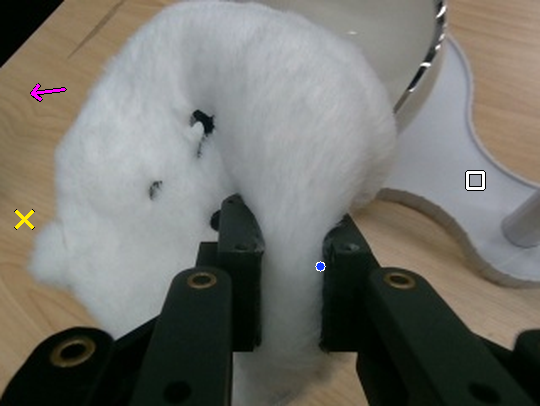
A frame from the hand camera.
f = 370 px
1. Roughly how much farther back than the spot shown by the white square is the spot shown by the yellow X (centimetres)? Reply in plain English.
From the camera, the spot shown by the yellow X is more distant than the spot shown by the white square by 6.0 cm.
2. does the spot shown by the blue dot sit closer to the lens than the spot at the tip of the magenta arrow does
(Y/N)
Y.
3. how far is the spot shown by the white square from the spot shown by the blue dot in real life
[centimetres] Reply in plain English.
The straight-line distance between the spot shown by the blue dot and the spot shown by the white square is 18.3 cm.
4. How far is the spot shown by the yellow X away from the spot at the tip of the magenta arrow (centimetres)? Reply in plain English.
In the real scene, the spot shown by the yellow X and the spot at the tip of the magenta arrow are separated by 13.6 cm, point to point.
